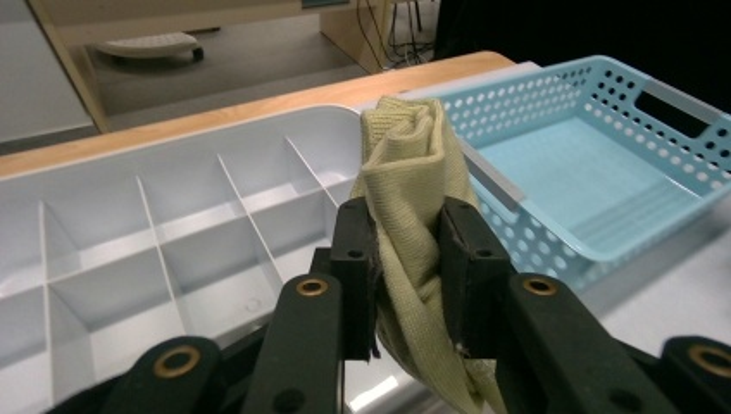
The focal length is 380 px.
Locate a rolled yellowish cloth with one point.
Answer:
[406,163]

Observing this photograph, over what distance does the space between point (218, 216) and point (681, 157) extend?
497 mm

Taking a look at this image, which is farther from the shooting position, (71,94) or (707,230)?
(71,94)

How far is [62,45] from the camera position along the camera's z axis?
1090 millimetres

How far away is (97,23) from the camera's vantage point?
43.90 inches

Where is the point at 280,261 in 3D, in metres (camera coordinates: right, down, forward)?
(-0.071, 0.045, 0.309)

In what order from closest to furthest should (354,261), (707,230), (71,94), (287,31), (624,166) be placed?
(354,261) < (707,230) < (624,166) < (71,94) < (287,31)

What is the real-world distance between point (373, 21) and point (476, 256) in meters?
1.715

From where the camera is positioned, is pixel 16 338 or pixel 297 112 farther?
pixel 297 112

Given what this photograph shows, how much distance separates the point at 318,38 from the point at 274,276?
1.991 metres

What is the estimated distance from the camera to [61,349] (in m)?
0.206

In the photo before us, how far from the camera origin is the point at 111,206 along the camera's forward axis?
289 millimetres

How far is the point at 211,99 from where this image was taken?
5.016ft

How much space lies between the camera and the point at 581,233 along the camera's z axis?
0.359m

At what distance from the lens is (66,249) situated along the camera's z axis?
270 millimetres

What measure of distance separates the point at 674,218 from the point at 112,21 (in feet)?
4.736

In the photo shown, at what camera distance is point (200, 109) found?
147.4 cm

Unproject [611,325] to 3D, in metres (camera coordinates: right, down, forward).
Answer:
(0.195, 0.094, 0.296)
